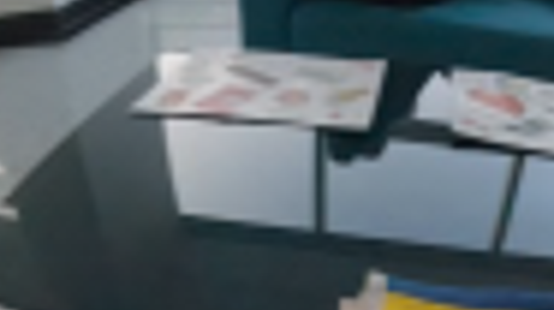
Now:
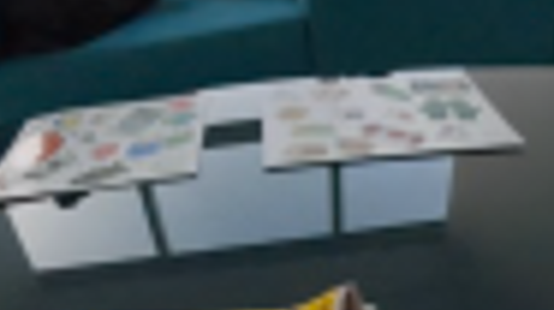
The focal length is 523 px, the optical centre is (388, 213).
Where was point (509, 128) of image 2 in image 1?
out of view
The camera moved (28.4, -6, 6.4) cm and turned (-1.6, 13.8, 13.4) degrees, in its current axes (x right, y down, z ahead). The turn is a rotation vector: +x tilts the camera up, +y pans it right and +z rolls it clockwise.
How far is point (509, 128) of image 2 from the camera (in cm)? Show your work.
In image 1: out of view, so can't triangulate
Estimated depth ≈ 44.4 cm
